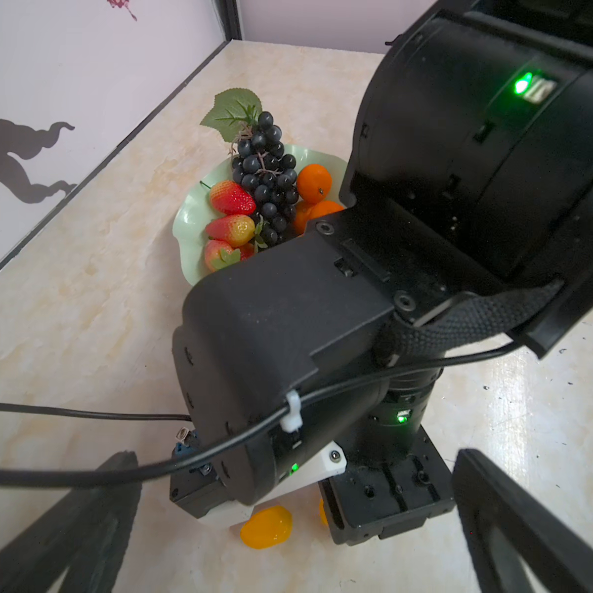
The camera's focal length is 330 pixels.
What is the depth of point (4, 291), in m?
0.412
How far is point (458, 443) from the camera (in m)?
0.287
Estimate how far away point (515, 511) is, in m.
0.067
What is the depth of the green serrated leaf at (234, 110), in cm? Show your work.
True span ≈ 6.2 cm
Endpoints: (220, 132), (248, 90)
Span in the image = √((248 - 220)² + (132 - 90)²) = 50 px
Distance from the camera = focal length × true span / span in the image = 330 × 6.2 / 50 = 40.9 cm
